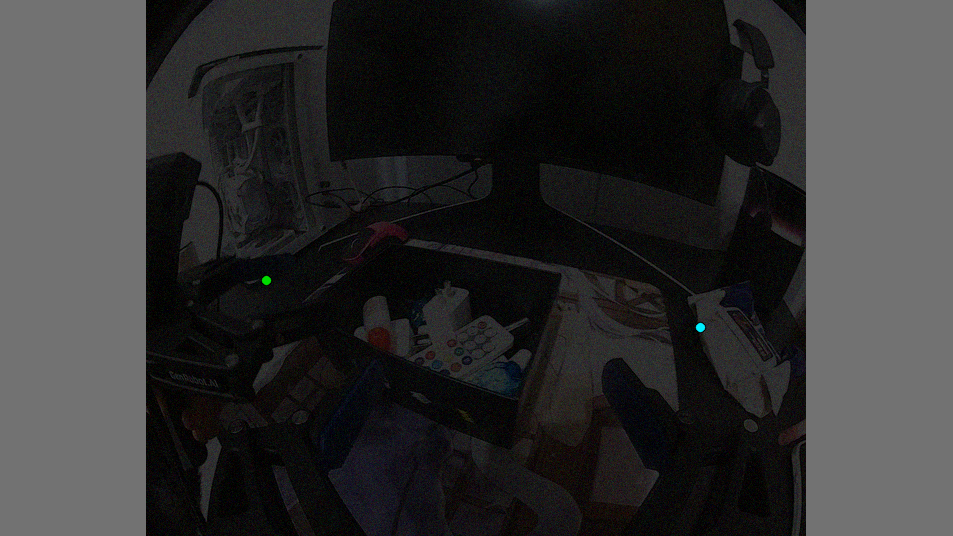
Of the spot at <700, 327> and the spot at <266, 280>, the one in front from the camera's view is the spot at <700, 327>.
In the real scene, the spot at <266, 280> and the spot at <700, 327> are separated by 0.63 m, point to point.
